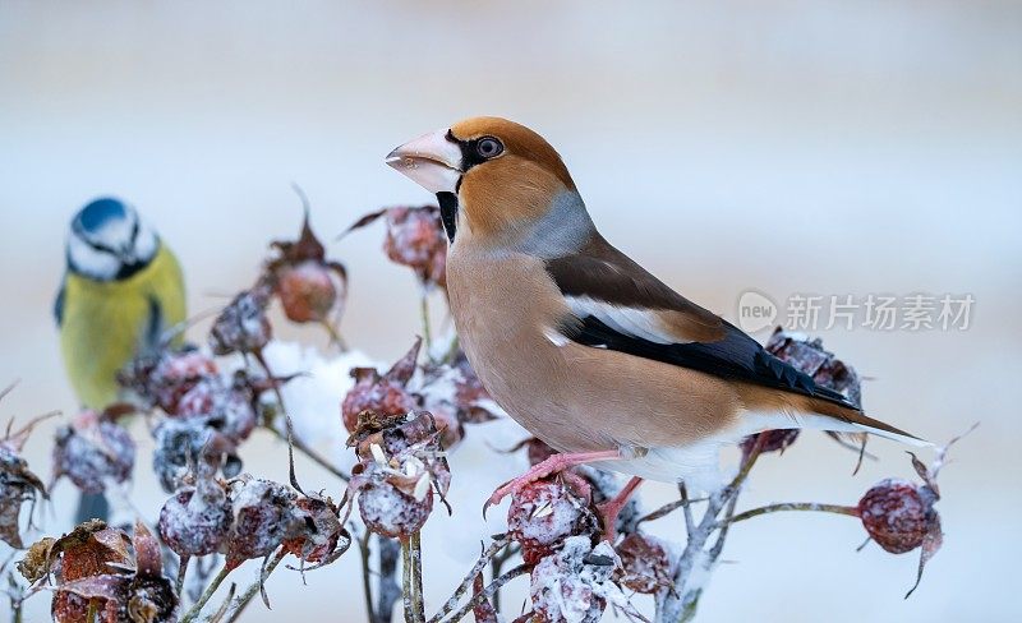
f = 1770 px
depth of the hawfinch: 0.51 metres.
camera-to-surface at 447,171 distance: 0.51 metres.
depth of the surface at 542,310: 0.51 metres.
